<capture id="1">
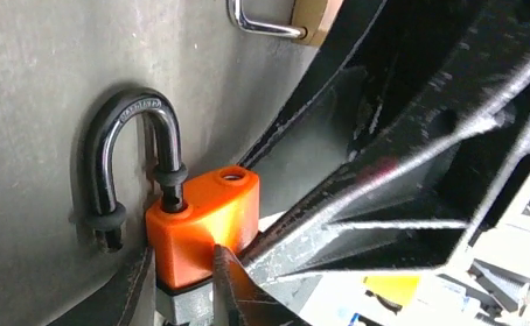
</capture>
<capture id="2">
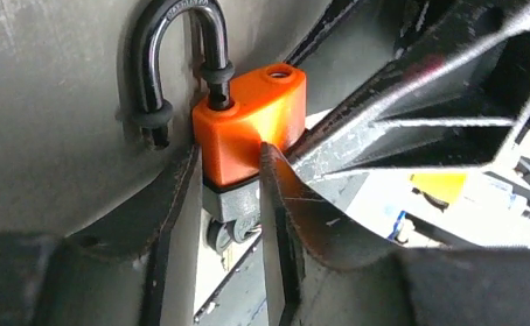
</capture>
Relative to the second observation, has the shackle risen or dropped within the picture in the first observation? dropped
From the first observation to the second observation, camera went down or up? down
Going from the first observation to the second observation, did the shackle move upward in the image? yes
